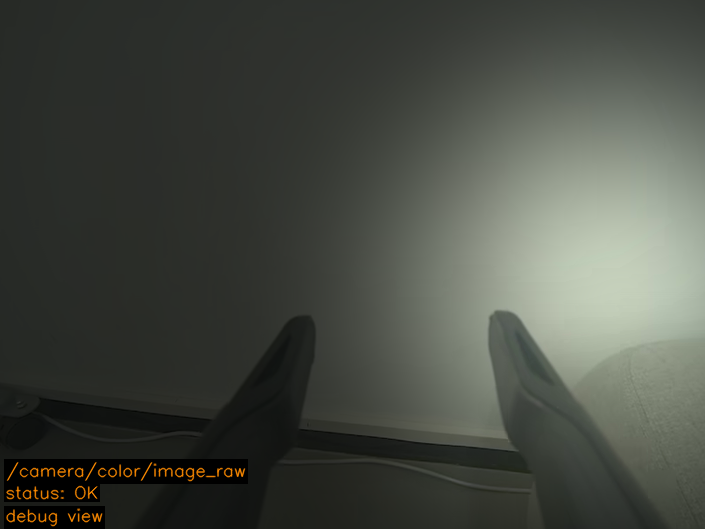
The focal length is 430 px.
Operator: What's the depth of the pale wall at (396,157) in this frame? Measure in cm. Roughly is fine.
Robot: 45cm
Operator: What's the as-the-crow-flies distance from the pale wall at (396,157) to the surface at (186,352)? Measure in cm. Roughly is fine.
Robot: 42cm
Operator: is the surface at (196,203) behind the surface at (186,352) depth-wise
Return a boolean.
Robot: false
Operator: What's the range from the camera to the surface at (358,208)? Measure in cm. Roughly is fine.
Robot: 48cm
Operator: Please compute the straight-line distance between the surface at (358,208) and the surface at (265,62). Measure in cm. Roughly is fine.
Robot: 17cm
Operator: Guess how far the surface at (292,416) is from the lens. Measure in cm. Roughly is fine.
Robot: 9cm
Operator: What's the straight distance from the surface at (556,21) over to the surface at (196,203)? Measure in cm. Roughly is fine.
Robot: 41cm
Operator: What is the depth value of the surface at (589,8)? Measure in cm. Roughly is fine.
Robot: 35cm
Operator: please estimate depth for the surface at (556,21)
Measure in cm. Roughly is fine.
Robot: 36cm
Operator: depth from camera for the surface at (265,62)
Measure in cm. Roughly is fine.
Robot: 44cm
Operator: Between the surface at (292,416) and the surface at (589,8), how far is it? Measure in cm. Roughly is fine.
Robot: 42cm
